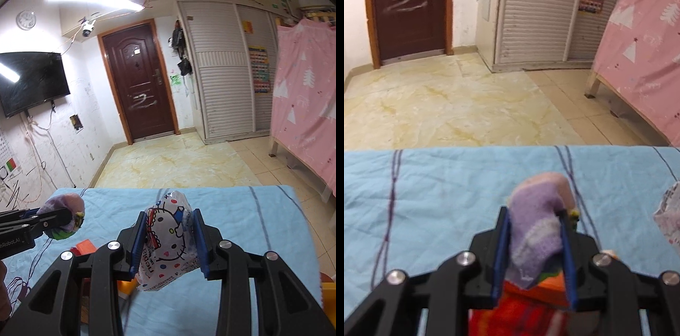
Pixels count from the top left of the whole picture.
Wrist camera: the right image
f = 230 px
Operator: What's the depth of the red striped cloth @ x=518, y=326 in this frame? [meters] Number only.
Robot: 0.137
Operator: How far off is the orange block @ x=548, y=287 from whoever took this picture? [meters] Number only.
Robot: 0.151
Operator: Looking at this photo, would you say pixel x=440, y=173 is nearer to the camera than pixel x=511, y=80?
Robot: yep
Operator: closest to cam between pixel x=586, y=48 and the blue-covered table @ x=417, y=196?
Robot: blue-covered table @ x=417, y=196
Operator: Q: distance between the blue-covered table @ x=417, y=196 and the red striped cloth @ x=518, y=326? [meters] Number only.
Robot: 0.160
Operator: Which object has the greater depth, pixel x=632, y=205 or pixel x=466, y=138?
Robot: pixel x=466, y=138
Operator: How much greater is the camera distance to pixel x=547, y=1 than to pixel x=582, y=290? [meters] Number only.
Robot: 1.540
